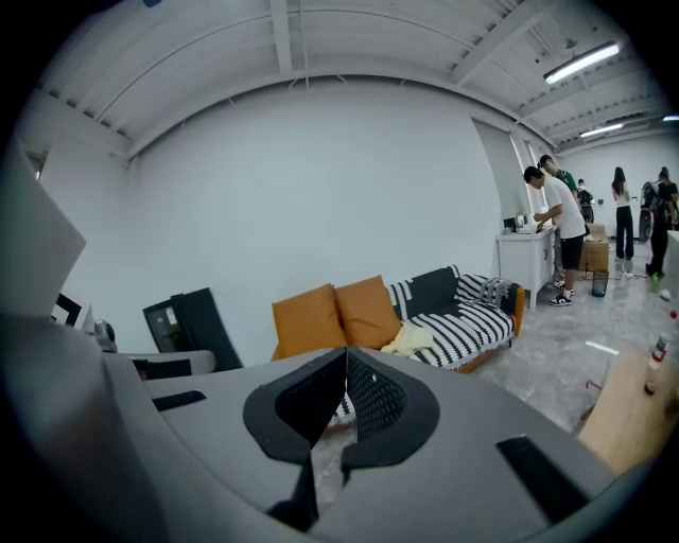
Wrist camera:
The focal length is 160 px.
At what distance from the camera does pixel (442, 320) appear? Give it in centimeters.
102.4 cm
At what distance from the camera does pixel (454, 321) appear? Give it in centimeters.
96.2 cm
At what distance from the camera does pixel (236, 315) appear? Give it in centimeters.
114.4 cm
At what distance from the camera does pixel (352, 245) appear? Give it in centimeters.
123.6 cm
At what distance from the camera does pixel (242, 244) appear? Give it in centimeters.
111.0 cm
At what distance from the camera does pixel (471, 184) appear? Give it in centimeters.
136.8 cm
